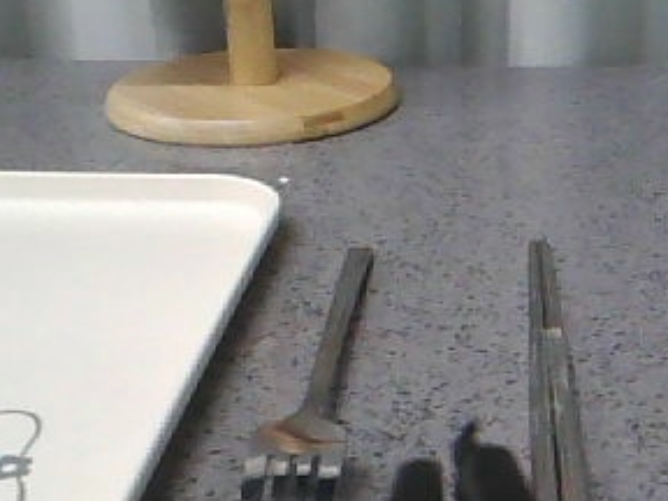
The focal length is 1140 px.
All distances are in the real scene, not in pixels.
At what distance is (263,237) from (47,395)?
10.1cm

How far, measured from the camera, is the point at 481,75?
2.083 feet

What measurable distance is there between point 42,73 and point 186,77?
11.0 cm

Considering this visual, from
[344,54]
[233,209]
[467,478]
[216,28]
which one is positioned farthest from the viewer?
[216,28]

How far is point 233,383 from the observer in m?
0.341

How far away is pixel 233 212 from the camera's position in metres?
0.453

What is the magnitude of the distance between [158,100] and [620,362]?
310 mm

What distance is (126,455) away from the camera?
0.307m

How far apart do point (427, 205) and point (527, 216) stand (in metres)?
0.042

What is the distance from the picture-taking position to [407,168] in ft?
1.647

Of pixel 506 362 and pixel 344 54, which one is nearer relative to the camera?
pixel 506 362

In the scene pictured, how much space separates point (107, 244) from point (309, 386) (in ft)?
0.441

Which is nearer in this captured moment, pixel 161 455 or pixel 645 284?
pixel 161 455

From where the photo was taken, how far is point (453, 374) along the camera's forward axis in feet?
1.108

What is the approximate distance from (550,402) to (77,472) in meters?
0.127

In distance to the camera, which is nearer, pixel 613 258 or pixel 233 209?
pixel 613 258

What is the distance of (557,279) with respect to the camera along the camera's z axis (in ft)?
1.289

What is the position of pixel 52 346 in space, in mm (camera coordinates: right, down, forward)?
(-86, 30, 364)

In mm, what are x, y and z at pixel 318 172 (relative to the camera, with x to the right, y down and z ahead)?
(-7, -34, 503)

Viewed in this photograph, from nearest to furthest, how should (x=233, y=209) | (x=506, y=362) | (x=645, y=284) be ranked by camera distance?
1. (x=506, y=362)
2. (x=645, y=284)
3. (x=233, y=209)

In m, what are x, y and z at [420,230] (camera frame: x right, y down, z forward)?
(0.034, -0.008, 0.439)

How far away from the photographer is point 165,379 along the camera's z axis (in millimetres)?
343

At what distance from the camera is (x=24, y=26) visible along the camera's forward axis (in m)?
0.716
